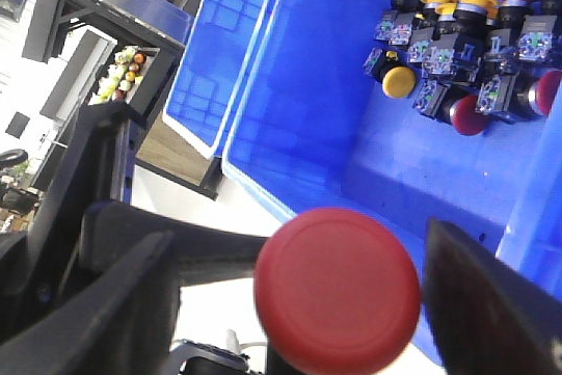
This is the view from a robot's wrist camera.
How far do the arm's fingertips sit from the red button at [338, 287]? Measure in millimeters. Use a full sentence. The gap between the jaw tips and the red button at [338, 287] is about 22 mm.
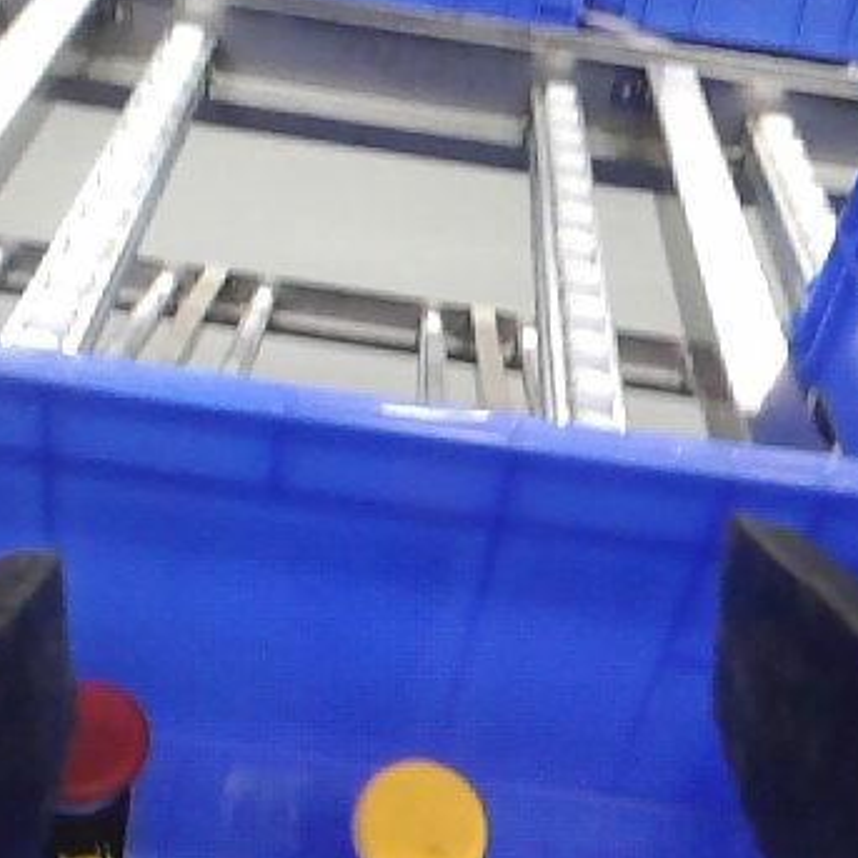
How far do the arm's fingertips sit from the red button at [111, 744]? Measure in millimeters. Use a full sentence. The gap between the jaw tips and the red button at [111, 744] is about 261 mm.
